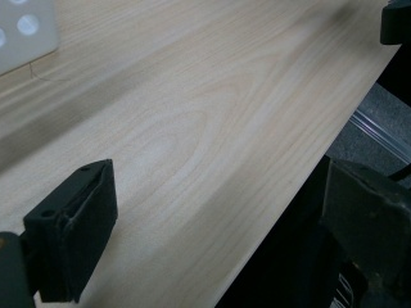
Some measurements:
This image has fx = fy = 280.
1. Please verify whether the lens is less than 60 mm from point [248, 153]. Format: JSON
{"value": false}
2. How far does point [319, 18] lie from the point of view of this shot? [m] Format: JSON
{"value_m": 0.220}
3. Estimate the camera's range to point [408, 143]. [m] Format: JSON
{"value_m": 1.248}
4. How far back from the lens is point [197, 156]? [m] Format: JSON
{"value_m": 0.135}
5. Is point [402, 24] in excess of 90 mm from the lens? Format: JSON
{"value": true}
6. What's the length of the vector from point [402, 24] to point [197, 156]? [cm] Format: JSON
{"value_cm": 12.6}
